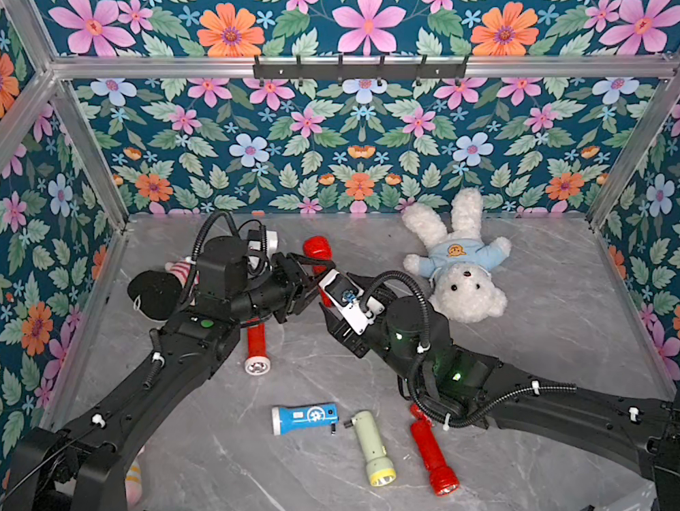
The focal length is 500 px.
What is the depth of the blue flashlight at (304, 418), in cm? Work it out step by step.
Edge pixels: (270, 418), (338, 418)
Physical size ≈ 12.0 cm
Apparent size = 338 − 270 = 68 px
Depth = focal length × physical size / apparent size = 500 × 12.0 / 68 = 88.2 cm
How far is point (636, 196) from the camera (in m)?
1.117
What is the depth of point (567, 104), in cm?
102.7
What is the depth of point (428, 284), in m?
1.069
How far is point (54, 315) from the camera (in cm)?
101.2
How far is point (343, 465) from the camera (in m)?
0.854
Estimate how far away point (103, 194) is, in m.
1.183
